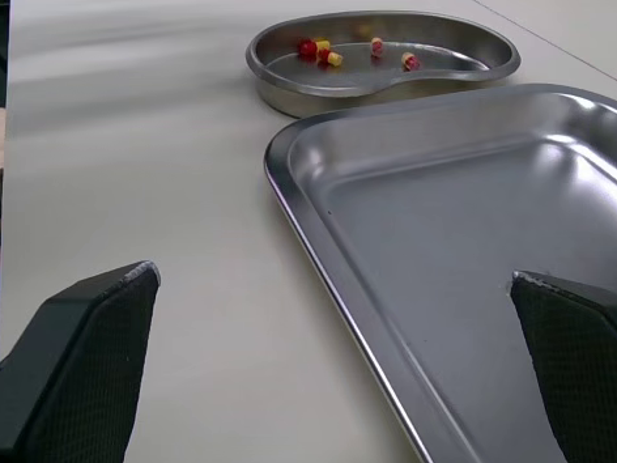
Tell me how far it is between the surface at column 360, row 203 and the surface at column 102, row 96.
roughly 18.2 cm
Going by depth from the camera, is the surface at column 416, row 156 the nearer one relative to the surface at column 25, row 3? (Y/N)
Y
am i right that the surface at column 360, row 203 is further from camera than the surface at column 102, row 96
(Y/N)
N
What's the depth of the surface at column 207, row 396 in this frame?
The surface at column 207, row 396 sits about 16.3 cm away.
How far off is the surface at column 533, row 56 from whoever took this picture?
38.7 cm from the camera.
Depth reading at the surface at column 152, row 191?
Maybe 24.4 cm.
